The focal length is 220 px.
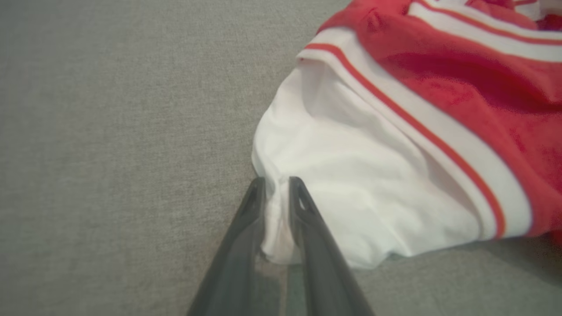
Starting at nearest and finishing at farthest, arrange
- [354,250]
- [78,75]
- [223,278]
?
[223,278]
[354,250]
[78,75]

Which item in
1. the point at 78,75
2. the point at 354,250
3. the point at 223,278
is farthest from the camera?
the point at 78,75

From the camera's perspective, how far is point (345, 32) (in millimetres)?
96

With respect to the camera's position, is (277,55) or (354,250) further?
(277,55)

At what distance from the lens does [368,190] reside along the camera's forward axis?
0.099 m

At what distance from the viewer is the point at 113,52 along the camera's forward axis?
136 millimetres

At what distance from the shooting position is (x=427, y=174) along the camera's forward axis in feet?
0.308

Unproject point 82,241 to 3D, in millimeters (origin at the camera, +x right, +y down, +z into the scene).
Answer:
(-82, 31, 86)

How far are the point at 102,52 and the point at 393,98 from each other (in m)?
0.178

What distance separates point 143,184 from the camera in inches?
3.91

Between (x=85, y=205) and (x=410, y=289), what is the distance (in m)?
0.150

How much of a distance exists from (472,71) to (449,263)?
0.297 ft

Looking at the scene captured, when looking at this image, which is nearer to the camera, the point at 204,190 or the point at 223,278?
the point at 223,278

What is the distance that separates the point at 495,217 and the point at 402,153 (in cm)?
4.1

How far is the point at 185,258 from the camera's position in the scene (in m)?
0.089

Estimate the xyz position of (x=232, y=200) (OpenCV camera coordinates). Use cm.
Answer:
(-2.3, 1.6, 10.1)

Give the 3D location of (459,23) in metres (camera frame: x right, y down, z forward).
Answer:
(0.084, -0.068, 0.096)

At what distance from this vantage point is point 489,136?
0.273ft

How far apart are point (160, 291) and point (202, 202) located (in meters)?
0.038

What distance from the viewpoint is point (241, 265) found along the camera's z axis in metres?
0.061

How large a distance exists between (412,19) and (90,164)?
0.526ft

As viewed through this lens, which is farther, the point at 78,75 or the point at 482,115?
the point at 78,75

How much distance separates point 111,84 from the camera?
0.405ft
